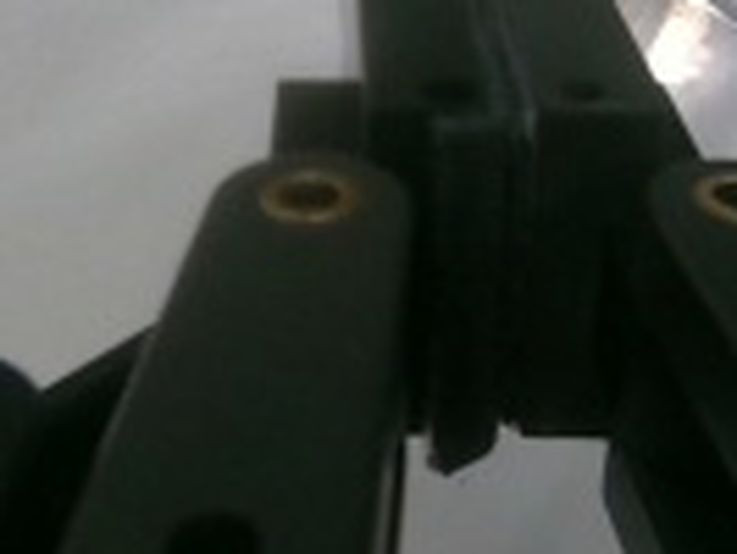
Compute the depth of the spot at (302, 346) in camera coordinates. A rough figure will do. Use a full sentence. The distance from the camera to the spot at (302, 346) is 7 centimeters.
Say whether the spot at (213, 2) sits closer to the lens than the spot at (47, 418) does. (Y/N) N
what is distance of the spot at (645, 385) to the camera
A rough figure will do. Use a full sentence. Seen from the camera, the spot at (645, 385) lies at a depth of 9 centimeters.
